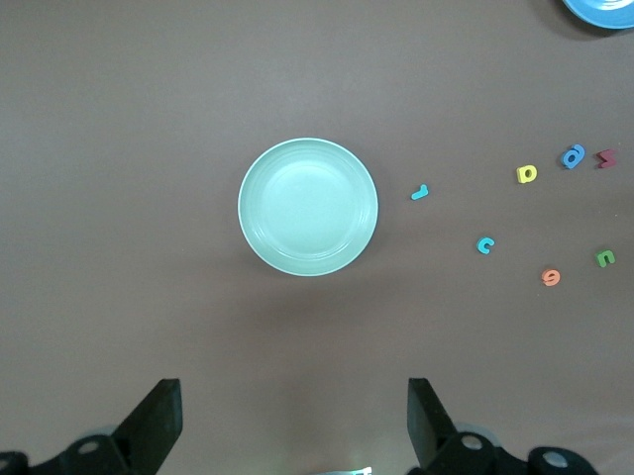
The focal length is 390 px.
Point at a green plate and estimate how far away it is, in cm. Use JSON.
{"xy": [307, 200], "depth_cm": 55.9}
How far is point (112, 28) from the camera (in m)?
0.508
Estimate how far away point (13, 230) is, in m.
0.563
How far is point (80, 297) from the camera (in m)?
0.588
